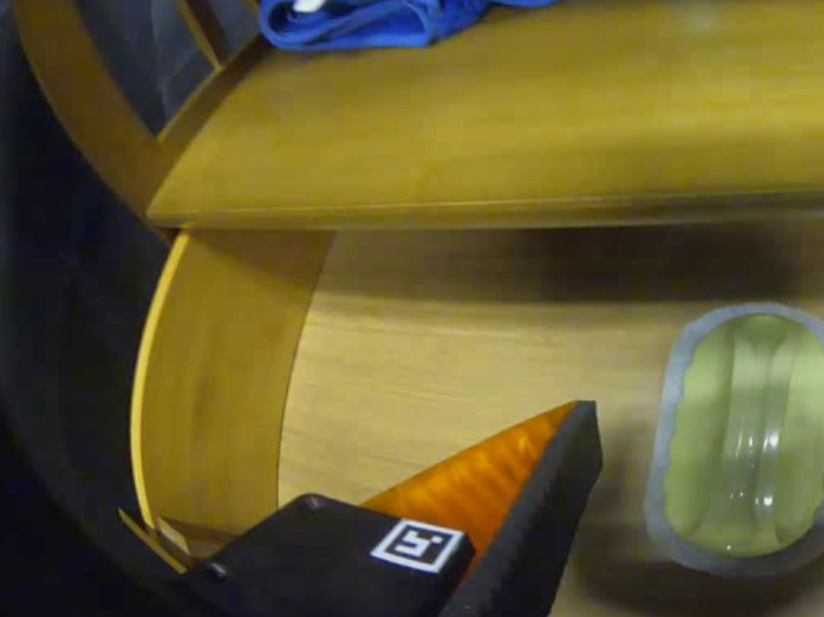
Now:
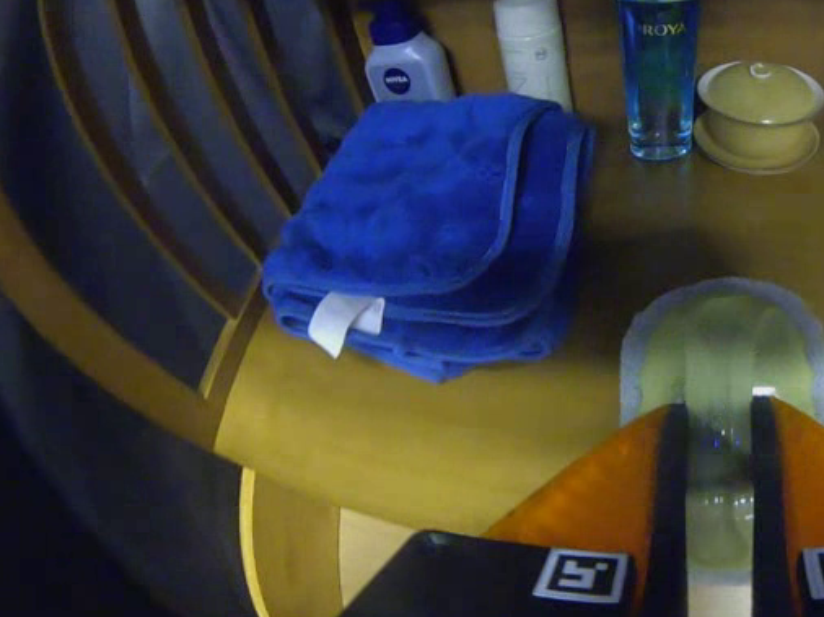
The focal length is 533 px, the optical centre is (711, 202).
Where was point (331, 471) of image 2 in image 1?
[265, 172]
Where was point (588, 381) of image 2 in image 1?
[611, 18]
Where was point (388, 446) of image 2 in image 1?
[344, 119]
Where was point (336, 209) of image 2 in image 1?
out of view
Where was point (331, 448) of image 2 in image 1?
[276, 145]
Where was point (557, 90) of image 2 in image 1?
out of view
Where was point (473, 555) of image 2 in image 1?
on the gripper
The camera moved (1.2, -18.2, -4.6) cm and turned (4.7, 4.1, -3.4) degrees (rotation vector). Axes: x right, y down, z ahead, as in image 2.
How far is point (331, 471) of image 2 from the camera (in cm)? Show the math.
In image 1: (265, 172)
Lens distortion: too large to triangulate
Depth by eye ~ 19.6 cm
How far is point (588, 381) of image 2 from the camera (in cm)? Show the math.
In image 1: (611, 18)
Lens distortion: too large to triangulate
Depth by eye ~ 25.9 cm
